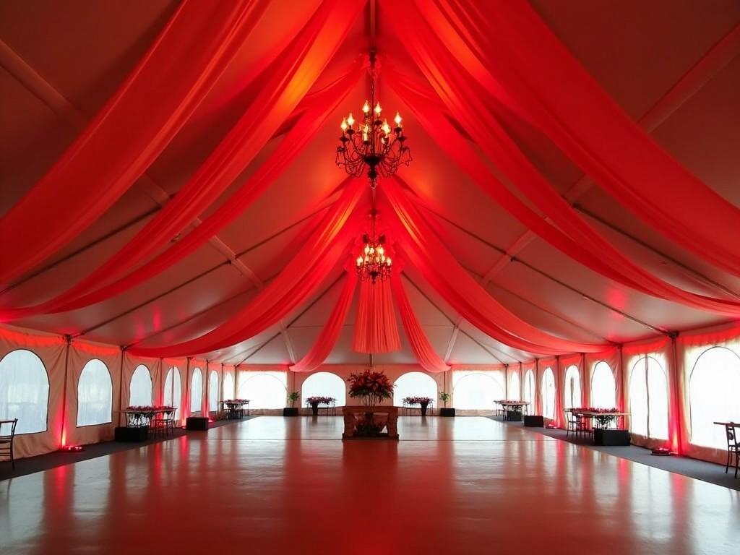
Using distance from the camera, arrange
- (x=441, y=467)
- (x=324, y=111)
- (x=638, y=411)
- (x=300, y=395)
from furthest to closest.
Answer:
1. (x=300, y=395)
2. (x=638, y=411)
3. (x=441, y=467)
4. (x=324, y=111)

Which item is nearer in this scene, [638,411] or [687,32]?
[687,32]

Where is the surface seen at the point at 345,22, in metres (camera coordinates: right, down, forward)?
(-0.24, -2.49, 5.54)

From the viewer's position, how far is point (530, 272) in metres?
10.8

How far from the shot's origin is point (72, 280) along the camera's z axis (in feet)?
27.4

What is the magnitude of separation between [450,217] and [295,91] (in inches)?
210

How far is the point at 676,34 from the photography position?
4379 millimetres

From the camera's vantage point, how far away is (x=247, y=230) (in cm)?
995

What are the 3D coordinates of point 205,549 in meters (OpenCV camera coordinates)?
(-1.23, 2.04, 4.24)

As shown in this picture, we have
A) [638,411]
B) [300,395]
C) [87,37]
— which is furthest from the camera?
[300,395]

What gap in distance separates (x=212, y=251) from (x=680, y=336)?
357 inches

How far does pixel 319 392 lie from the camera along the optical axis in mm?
24125

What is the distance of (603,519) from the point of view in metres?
5.20

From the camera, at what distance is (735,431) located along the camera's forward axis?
940 cm

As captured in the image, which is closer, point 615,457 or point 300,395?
point 615,457

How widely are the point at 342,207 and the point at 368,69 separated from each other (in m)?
2.87

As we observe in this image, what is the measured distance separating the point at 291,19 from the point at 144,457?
7.59 meters

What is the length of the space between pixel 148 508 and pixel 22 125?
373 cm

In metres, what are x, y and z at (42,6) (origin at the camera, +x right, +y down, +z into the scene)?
(-2.26, -1.87, 3.90)

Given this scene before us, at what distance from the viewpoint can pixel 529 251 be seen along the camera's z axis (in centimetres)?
995

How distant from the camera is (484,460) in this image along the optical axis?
30.2 ft

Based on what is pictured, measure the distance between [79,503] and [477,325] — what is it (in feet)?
24.8

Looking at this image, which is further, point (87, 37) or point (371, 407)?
point (371, 407)
